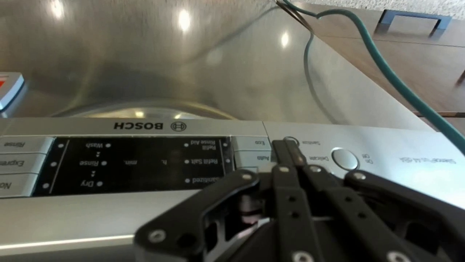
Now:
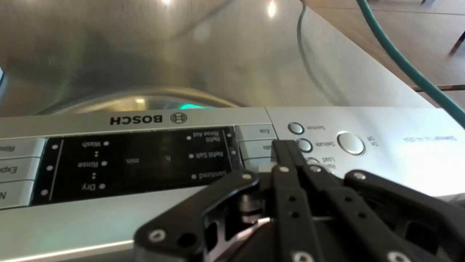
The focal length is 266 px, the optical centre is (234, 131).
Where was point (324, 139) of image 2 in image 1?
[318, 154]
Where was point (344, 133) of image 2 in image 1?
[339, 150]
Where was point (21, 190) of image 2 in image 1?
[25, 182]
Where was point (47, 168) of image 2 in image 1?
[51, 164]
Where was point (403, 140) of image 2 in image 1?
[400, 160]
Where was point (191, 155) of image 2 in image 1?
[186, 161]
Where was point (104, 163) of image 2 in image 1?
[103, 162]
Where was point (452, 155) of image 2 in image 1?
[450, 177]
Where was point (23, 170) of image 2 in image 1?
[29, 164]
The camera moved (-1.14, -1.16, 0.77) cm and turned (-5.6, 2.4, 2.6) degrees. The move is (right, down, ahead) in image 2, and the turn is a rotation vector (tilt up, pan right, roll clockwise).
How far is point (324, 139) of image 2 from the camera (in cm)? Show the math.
In image 1: (318, 154)
Lens distortion: small
Without the rotation = (318, 154) rotated by (5.6, -2.4, -2.6) degrees = (306, 124)
Disparity in x = 306 - 324 = -18 px
Pixels from centre = 306 - 234 = 72 px
Depth = (focal length * move right - pixels from centre * move ahead) / disparity = (266 * (-1.14) - 72 * 0.77) / (-18) = (-303.24 - 55.44) / (-18) = -358.68 / (-18) = 19.9 cm
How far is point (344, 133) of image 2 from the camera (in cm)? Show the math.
In image 1: (339, 150)
Lens distortion: small
Without the rotation = (339, 150) rotated by (5.6, -2.4, -2.6) degrees = (326, 119)
Disparity in x = 326 - 344 = -18 px
Pixels from centre = 326 - 234 = 92 px
Depth = (focal length * move right - pixels from centre * move ahead) / disparity = (266 * (-1.14) - 92 * 0.77) / (-18) = (-303.24 - 70.84) / (-18) = -374.08 / (-18) = 20.8 cm
